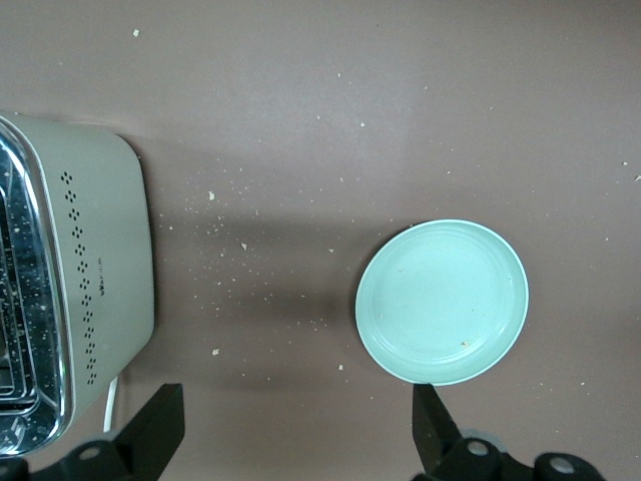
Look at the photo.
Starting from the current fingertip position, how should the arm move in the gripper frame to reach the toaster? Measure in meters. Left: 0.170 meters, up: 0.031 meters, forward: 0.119 meters
The crumb-dotted blue plate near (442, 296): how far in front of the fingers, along the direction the hand points? Measure in meters. 0.294 meters
The crumb-dotted blue plate sideways from the fingers: how far? Measure in meters. Right: 0.150 meters
